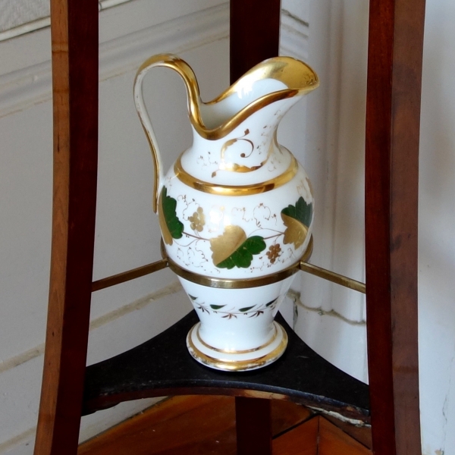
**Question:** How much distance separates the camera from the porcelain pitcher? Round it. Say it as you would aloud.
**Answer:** thirty-seven inches

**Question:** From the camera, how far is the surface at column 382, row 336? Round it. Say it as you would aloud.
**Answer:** thirty-six inches

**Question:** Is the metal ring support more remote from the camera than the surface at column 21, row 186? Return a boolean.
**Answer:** false

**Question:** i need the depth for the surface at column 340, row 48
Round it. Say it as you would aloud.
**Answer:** forty-nine inches

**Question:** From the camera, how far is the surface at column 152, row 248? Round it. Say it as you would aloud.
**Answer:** fifty-five inches

